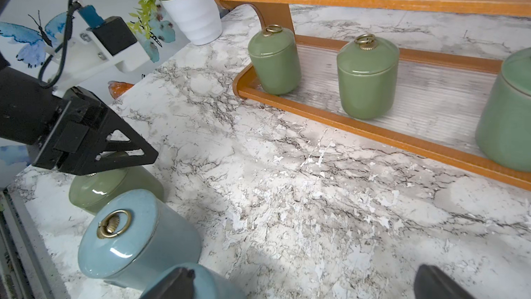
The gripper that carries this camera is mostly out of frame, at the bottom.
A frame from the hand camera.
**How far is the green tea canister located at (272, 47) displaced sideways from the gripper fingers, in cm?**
Left: 4.5 centimetres.

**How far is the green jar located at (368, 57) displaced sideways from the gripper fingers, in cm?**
Right: 7.4 centimetres.

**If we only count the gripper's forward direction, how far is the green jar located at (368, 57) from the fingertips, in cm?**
22.6 centimetres.

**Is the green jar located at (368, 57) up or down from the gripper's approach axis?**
Up.

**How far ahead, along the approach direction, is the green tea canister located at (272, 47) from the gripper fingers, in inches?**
12.0 inches.

